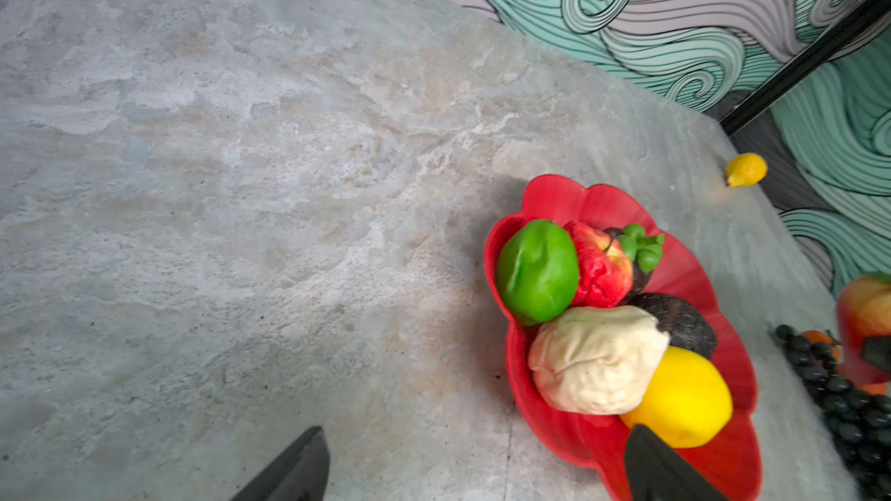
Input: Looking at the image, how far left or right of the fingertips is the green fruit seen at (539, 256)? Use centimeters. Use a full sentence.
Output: Compared with the fingertips, the green fruit seen at (539, 256) sits off to the side by 4.2 centimeters right.
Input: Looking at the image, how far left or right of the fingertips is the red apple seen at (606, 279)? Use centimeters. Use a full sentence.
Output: Compared with the fingertips, the red apple seen at (606, 279) sits off to the side by 9.4 centimeters right.
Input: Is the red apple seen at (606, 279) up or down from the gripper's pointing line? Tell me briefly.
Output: Move the gripper down.
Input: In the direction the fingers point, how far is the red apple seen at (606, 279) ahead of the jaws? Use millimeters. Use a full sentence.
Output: The axial distance from the jaws to the red apple seen at (606, 279) is 141 millimeters.
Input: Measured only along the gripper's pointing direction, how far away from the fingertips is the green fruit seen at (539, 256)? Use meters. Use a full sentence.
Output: To be level with the green fruit seen at (539, 256), the gripper must still advance 0.127 meters.
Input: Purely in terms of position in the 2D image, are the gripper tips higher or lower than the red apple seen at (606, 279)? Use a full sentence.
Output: The gripper tips are lower in the 2D image.
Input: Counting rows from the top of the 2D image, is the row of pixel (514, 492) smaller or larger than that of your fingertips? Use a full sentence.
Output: The row number is larger for pixel (514, 492).
